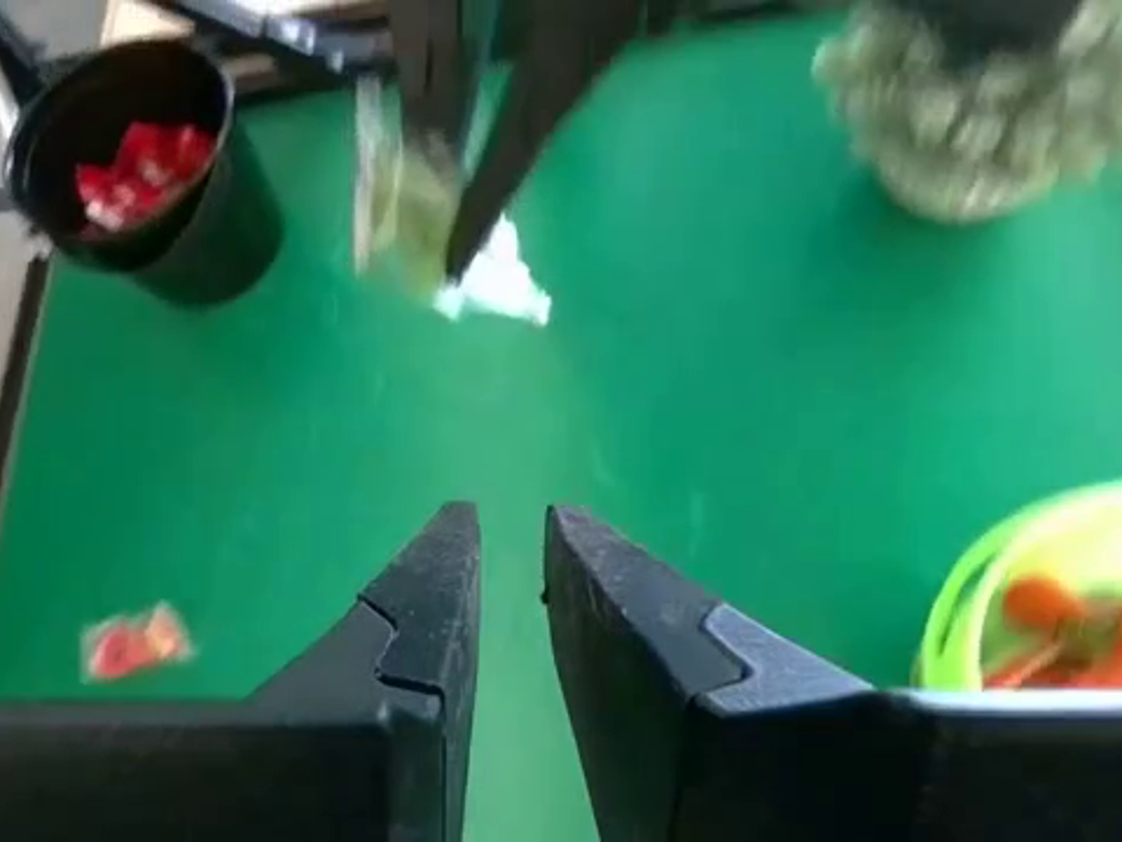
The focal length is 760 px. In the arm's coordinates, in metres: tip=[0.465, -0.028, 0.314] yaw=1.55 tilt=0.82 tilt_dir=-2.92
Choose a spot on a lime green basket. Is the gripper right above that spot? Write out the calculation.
Lime green basket: at (1111, 536)
Going straight down, the gripper lands at: (624, 707)
Gap right in the image ~ 0.193 m
Gap up in the image ~ 0.053 m
Image right, in the arm's axes = (cos(yaw), sin(yaw)) = (cos(1.55), sin(1.55)) = (0.021, 1.000)
Image up, in the arm's axes = (-sin(yaw), cos(yaw)) = (-1.000, 0.021)
Move = gap right * image right + gap up * image up = 0.193 * (0.021, 1.000) + 0.053 * (-1.000, 0.021) = (-0.049, 0.194) m
Goal = tip + move = (0.465, -0.028) + (-0.049, 0.194) = (0.416, 0.166) m
Distance to move = sqrt((-0.049)**2 + 0.194**2) = 0.200 m
Lined up (within 0.02 m)? 0.200 >= 0.02, so no
